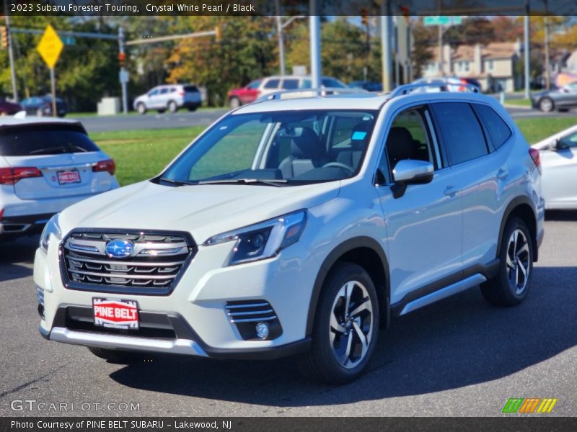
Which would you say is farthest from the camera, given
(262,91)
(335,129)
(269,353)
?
(262,91)

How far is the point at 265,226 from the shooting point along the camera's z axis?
16.9 ft

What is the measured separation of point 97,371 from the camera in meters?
6.17

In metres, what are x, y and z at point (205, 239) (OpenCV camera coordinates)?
(-0.46, 0.13, 5.08)

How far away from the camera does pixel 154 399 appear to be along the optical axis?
550cm

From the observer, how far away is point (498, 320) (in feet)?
24.1

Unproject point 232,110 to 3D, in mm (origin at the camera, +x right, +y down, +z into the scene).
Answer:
(-446, -843, 7379)

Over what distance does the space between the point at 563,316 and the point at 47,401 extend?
4097mm

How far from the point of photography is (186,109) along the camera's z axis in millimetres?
68250

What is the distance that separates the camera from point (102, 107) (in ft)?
233

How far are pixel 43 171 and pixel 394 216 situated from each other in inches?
213

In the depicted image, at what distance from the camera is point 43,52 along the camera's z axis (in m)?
27.4

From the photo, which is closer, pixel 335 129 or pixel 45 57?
pixel 335 129

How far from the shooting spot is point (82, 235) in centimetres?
543

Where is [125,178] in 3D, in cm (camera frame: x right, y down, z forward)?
(-324, -75, 1841)

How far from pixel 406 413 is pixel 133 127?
36.0 metres

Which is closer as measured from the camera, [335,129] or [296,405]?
[296,405]

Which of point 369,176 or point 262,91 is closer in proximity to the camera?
point 369,176

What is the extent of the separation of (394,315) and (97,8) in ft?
90.6

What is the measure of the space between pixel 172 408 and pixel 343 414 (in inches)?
38.9

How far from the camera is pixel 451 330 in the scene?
704cm

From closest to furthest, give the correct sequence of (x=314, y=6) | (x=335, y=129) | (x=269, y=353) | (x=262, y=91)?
(x=269, y=353)
(x=335, y=129)
(x=314, y=6)
(x=262, y=91)

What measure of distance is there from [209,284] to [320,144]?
1745 mm
